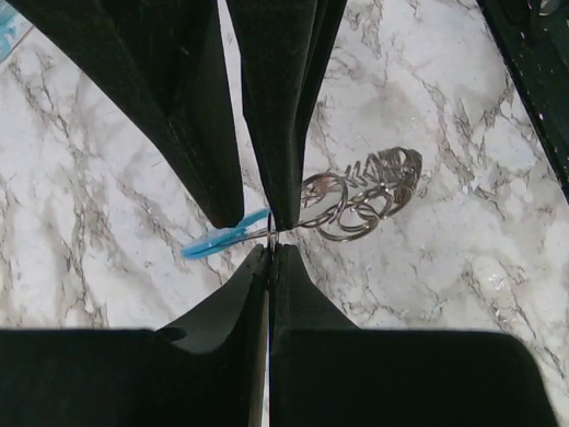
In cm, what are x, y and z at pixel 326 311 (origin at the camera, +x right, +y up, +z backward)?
(0.9, -2.0, -8.9)

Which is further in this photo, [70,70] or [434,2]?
[70,70]

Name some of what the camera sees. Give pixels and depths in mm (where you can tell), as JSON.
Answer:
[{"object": "keyring", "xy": [366, 194]}, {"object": "blue strap", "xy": [217, 242], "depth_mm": 449}]

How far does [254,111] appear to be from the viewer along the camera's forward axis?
0.092 metres

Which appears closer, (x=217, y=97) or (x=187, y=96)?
(x=187, y=96)

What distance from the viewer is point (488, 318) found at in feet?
1.312

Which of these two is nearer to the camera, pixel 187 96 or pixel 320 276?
pixel 187 96

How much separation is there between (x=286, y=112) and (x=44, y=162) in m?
0.488

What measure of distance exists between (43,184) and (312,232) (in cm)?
31.2

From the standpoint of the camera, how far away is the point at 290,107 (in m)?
0.092

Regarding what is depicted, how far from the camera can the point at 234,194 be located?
0.132 metres

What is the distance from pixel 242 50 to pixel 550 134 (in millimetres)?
426

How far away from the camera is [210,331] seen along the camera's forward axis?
3.04 inches

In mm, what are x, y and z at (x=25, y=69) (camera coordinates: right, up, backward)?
(-310, 172, -511)

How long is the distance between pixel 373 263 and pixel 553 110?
232mm

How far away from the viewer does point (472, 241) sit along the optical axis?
40.9cm

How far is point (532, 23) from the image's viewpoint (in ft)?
1.350

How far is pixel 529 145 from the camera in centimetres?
41.0
